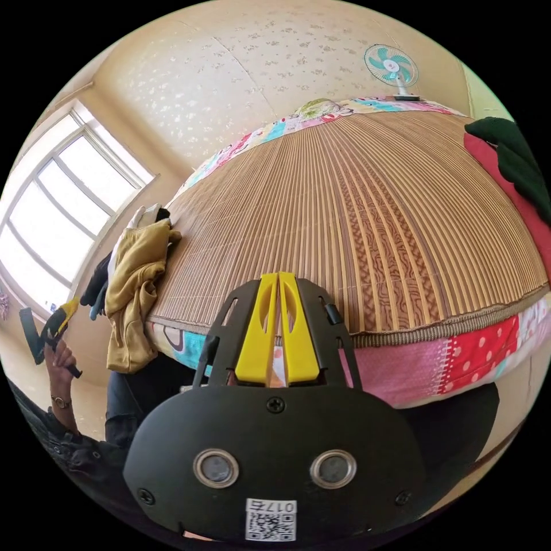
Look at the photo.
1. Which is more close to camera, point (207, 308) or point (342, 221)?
Point (342, 221).
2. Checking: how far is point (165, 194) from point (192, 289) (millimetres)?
2120 millimeters.
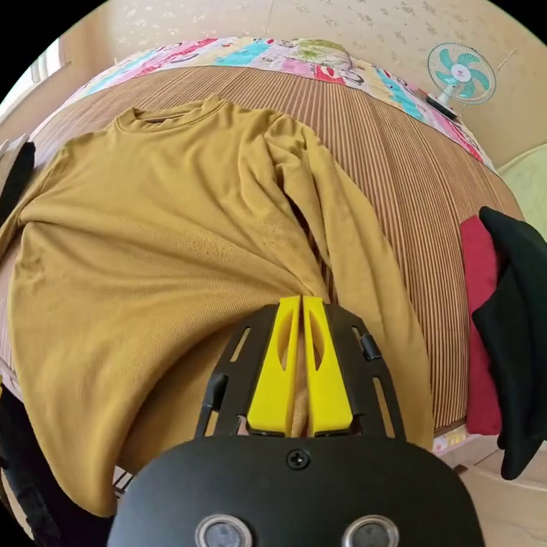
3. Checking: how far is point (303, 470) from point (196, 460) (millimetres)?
30 millimeters.
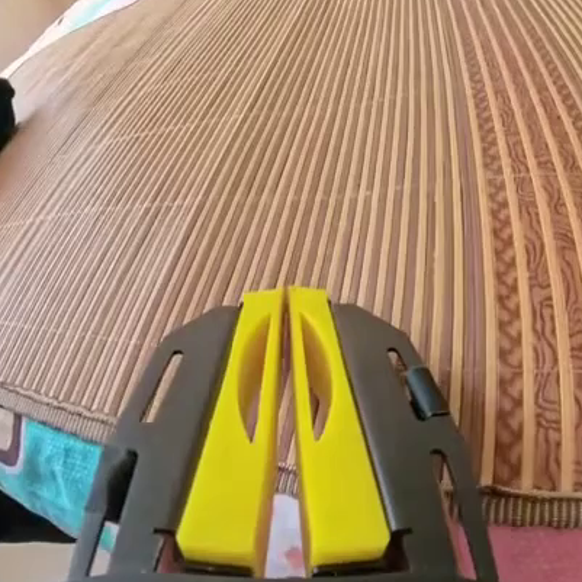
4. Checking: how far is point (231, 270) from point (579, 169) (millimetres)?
225 millimeters.
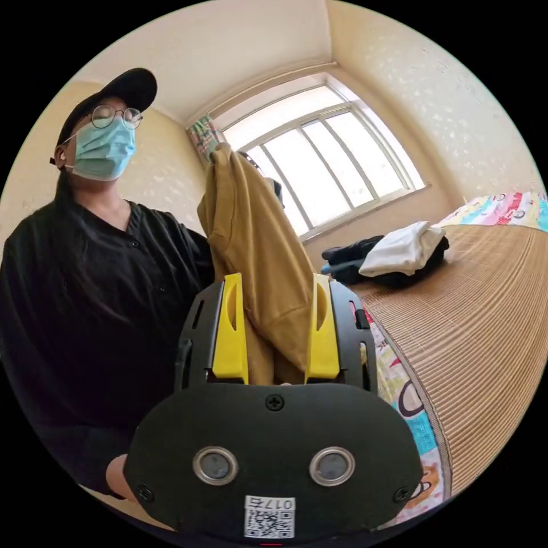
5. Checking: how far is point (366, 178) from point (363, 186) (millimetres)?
130 millimeters.
